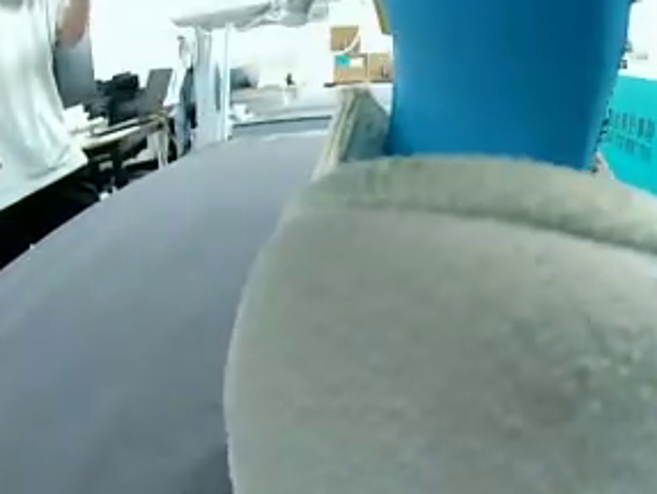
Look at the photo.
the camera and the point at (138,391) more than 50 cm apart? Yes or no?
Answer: No
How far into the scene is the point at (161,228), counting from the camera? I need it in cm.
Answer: 44.8
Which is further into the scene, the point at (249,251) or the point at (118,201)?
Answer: point at (118,201)
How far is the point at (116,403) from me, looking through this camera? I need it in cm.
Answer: 20.4
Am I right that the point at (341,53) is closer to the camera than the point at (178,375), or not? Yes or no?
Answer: No
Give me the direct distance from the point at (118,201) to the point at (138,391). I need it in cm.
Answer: 46.1
